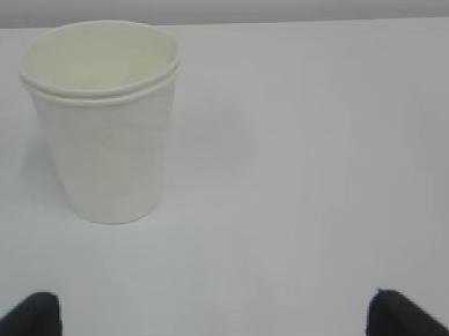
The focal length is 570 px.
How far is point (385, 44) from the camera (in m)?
0.467
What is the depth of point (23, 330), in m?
0.099
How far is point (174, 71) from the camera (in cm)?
26.2
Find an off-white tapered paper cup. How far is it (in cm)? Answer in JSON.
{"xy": [101, 117], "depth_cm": 24.7}
